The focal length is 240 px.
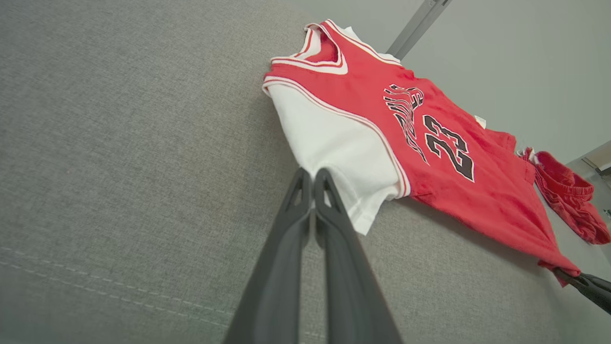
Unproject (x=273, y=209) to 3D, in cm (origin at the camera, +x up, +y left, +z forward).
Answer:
(-2.7, 2.3, 17.5)

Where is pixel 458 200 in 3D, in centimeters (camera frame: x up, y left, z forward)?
(-2.9, -15.9, 24.9)

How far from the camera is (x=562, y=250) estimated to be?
1.095 ft

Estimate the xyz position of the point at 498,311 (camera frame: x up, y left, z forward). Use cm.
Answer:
(-13.3, -18.3, 22.5)

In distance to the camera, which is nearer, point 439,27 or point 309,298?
point 309,298

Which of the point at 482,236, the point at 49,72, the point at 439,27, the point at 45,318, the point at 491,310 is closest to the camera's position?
the point at 45,318

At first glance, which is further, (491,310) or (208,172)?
(491,310)

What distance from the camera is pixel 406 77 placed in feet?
1.234

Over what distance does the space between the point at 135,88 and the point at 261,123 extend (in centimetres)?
9.4

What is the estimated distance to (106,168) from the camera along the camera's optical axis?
0.141 metres

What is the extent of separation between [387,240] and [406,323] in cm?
6.2

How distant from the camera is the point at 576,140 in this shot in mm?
897

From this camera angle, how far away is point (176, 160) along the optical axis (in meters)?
0.160

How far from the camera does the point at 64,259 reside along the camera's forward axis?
0.119 meters

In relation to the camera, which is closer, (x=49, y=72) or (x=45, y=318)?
(x=45, y=318)

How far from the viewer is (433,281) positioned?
207mm

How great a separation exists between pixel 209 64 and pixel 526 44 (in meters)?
0.911

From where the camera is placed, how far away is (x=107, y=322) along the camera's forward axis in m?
0.119

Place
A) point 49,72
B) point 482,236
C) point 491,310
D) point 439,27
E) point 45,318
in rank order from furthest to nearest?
point 439,27 → point 482,236 → point 491,310 → point 49,72 → point 45,318

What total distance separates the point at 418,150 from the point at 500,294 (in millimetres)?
163

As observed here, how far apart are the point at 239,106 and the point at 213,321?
15.3 cm

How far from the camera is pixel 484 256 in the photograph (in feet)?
0.801

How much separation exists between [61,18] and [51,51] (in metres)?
0.041
